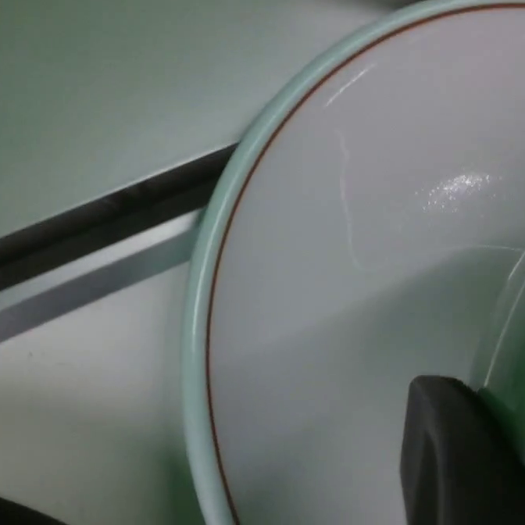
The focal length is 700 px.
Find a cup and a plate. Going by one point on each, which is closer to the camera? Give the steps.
Cup: pixel (523, 373), depth ≈ 10.8 cm
Plate: pixel (419, 151), depth ≈ 17.0 cm
Compare the depths: 10.8 < 17.0
Closer to the camera: cup
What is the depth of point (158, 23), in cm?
17.2
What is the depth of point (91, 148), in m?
0.162
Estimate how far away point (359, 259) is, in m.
0.163
